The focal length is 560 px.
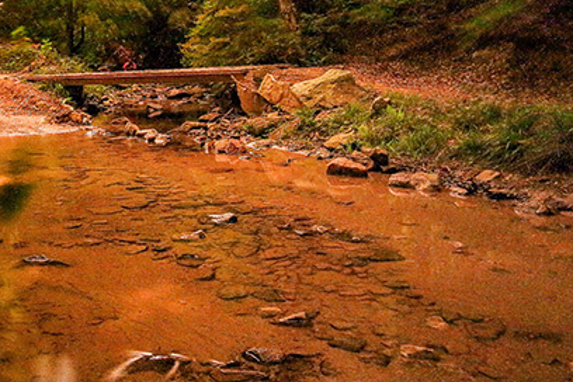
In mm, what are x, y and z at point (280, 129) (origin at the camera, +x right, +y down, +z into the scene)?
(-157, -1043, 9397)

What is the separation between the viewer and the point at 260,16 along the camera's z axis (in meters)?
13.1

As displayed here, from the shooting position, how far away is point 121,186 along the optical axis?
668 centimetres

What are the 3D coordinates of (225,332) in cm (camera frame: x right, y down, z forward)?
(-39, 82, 349)

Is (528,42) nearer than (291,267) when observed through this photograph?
No

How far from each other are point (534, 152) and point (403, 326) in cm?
391

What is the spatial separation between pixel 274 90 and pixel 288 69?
3.82ft

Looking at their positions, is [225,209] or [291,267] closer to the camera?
[291,267]

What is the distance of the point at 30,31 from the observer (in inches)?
579

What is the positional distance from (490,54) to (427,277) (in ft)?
24.0

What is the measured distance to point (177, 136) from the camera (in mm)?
10102

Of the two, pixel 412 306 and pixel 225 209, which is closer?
pixel 412 306

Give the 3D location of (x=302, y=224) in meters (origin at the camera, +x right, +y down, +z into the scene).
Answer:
(0.10, 0.28, 5.47)

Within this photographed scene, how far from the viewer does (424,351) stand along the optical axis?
3.42 m

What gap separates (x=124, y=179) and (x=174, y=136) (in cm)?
318

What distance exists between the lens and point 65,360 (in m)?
3.06

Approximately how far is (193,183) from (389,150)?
8.91 ft

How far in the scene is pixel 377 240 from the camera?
5096 millimetres

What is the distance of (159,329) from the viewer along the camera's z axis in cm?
346

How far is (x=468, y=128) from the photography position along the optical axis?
25.1 feet

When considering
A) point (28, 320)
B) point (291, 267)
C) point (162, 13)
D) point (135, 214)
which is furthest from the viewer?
point (162, 13)

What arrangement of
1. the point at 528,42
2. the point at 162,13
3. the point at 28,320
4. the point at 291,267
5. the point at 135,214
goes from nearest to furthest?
the point at 28,320 < the point at 291,267 < the point at 135,214 < the point at 528,42 < the point at 162,13

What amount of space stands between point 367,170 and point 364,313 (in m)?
3.67
